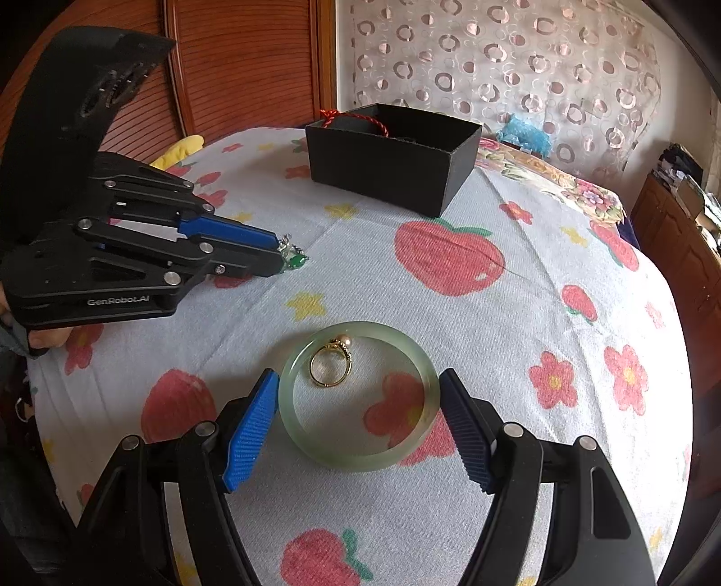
The real-world distance between pixel (192, 139) and pixel (430, 218) is approximately 64.4 cm.
The camera's distance to pixel (157, 356) comes out to 12.9 cm.
The camera is separated from pixel (192, 139) by 49.8 cm.
From the lens, pixel (354, 158) is about 20.0 cm away.
Weighing pixel (174, 424) against pixel (335, 534) for camera distance, the nearer is pixel (335, 534).
The vector from pixel (174, 424) to pixel (354, 158) has a length of 21.9 cm.
